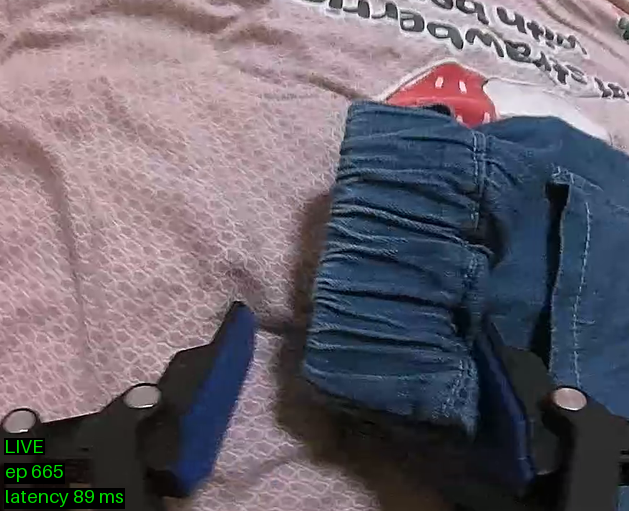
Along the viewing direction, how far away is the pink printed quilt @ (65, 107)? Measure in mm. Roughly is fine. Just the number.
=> 133
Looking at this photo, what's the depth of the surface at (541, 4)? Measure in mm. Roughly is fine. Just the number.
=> 249
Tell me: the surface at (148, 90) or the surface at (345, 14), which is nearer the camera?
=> surface at (148, 90)
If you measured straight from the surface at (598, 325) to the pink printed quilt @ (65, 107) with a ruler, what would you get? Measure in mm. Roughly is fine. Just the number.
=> 194
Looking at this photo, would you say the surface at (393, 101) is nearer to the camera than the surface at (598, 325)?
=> No.
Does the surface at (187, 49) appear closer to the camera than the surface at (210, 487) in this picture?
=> No.
